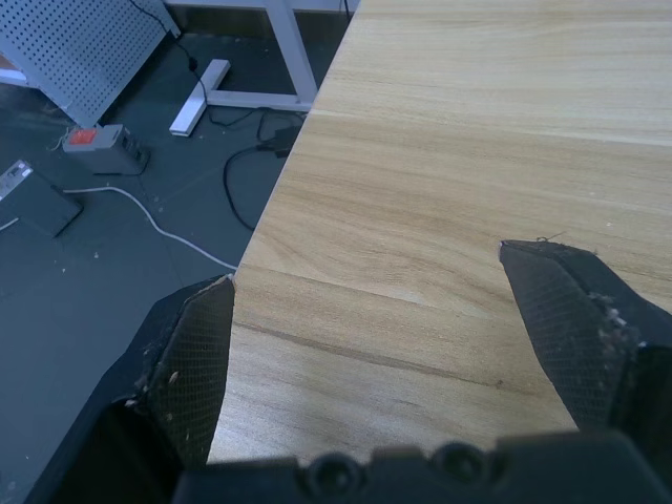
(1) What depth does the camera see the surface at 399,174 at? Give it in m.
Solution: approx. 0.182 metres
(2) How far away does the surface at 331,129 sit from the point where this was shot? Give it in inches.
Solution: approx. 8.1 inches
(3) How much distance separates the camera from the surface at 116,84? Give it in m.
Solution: approx. 1.270 metres
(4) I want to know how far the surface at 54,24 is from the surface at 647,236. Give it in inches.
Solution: approx. 54.6 inches
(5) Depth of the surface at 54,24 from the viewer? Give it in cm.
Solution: approx. 106.6 centimetres
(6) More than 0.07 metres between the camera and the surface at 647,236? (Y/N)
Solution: Y
